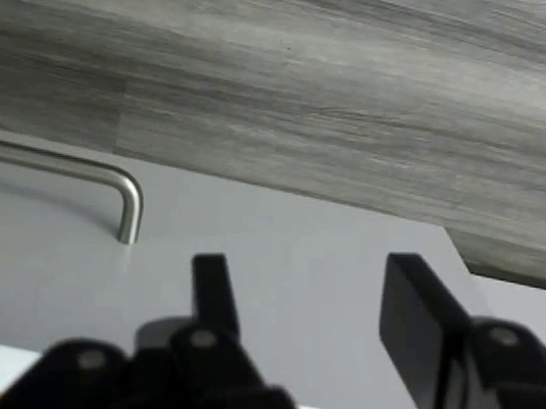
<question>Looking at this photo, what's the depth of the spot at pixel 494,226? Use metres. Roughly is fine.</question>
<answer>1.16</answer>
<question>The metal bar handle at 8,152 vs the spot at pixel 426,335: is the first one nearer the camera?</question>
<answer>No</answer>
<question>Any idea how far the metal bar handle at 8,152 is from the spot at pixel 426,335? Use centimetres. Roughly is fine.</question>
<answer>20</answer>
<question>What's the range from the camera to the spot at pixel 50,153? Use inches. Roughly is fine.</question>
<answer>11</answer>
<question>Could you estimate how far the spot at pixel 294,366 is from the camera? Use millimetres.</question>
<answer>259</answer>
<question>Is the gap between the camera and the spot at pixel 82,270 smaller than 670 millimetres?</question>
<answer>Yes</answer>
